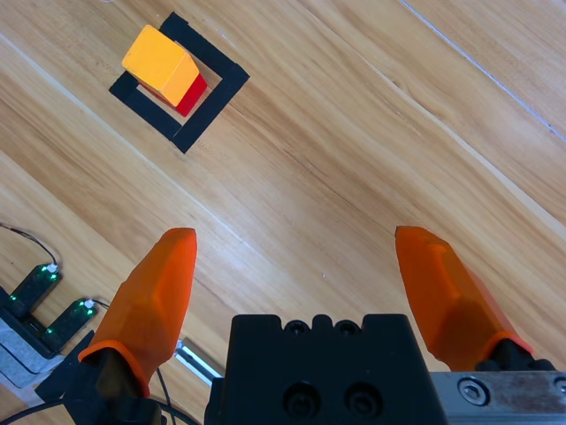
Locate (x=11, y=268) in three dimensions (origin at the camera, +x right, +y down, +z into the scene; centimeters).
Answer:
(-28.3, 5.1, 35.6)

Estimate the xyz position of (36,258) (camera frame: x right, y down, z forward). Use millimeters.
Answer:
(-256, 41, 356)

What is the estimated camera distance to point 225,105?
34.9 centimetres

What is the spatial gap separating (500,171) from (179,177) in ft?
1.067

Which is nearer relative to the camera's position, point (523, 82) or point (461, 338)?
point (461, 338)

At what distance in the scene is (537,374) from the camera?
77mm

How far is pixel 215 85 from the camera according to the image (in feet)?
1.144

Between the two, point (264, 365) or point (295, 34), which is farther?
point (295, 34)

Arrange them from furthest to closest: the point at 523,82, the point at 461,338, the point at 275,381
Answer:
the point at 523,82, the point at 461,338, the point at 275,381

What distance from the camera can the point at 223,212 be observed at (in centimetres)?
35.2

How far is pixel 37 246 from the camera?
0.356 m

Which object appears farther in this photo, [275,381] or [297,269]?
[297,269]

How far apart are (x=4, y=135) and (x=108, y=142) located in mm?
109

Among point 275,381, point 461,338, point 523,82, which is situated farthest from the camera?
point 523,82

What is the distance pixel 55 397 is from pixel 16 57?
354mm

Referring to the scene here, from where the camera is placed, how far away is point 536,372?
7.7cm

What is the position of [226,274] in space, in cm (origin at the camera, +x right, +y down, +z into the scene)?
(-5.7, 5.6, 35.4)

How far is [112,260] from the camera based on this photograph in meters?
0.355

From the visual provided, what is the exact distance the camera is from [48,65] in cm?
35.1

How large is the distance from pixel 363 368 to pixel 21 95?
16.95 inches

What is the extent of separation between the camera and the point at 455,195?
34.8cm

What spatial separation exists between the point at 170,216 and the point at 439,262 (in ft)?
0.957
